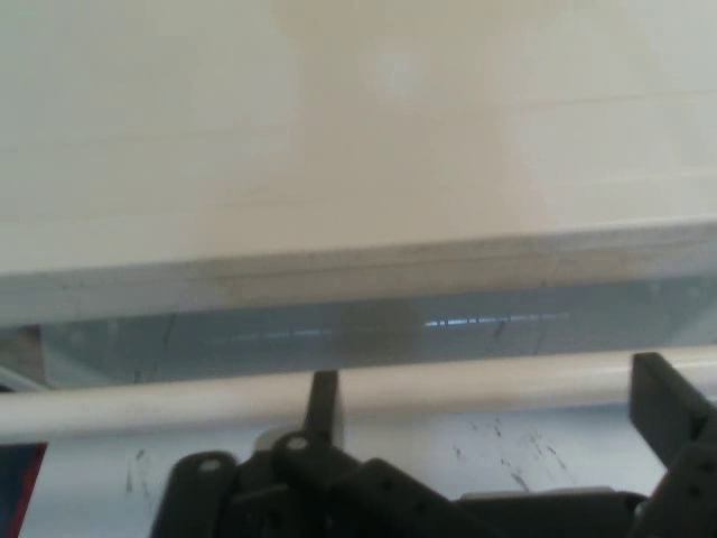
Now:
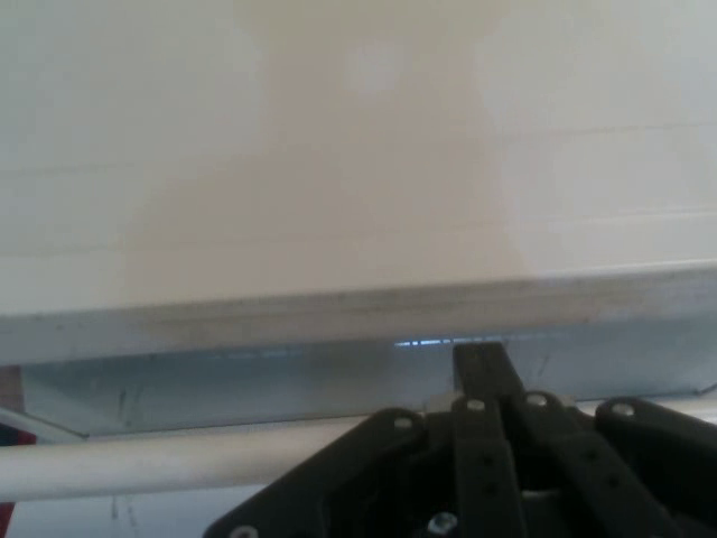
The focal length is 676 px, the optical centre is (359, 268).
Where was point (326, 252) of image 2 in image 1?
[301, 216]
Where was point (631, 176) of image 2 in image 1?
[583, 145]
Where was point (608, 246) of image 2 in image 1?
[559, 208]
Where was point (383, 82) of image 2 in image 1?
[357, 63]
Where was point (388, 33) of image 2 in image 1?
[363, 18]
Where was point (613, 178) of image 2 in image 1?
[566, 147]
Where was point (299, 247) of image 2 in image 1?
[277, 211]
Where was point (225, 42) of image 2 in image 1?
[214, 29]
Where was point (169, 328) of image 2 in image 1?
[161, 287]
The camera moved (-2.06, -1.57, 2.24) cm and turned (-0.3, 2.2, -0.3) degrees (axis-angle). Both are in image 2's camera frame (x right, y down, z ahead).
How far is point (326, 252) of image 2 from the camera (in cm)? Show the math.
Same point in image 1: (301, 216)
Lens distortion: small
Without the rotation = (301, 216) rotated by (0.3, -2.2, 0.3) degrees = (275, 212)
Shift in x = 275 − 326 = -51 px
Pixels from centre = 275 − 359 = -84 px
Depth = (focal length × move right − pixels from centre × move ahead) ÷ shift = (676 × (-2.06) − (-84) × 2.24) ÷ (-51) = (-1392.56 − (-188.16)) ÷ (-51) = -1204.4 ÷ (-51) = 23.6 cm
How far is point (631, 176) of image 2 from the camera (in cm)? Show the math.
Same point in image 1: (583, 145)
Lens distortion: small
Without the rotation = (583, 145) rotated by (0.3, -2.2, 0.3) degrees = (555, 144)
Shift in x = 555 − 631 = -76 px
Pixels from centre = 555 − 359 = 196 px
Depth = (focal length × move right − pixels from centre × move ahead) ÷ shift = (676 × (-2.06) − 196 × 2.24) ÷ (-76) = (-1392.56 − 439.04) ÷ (-76) = -1831.6 ÷ (-76) = 24.1 cm
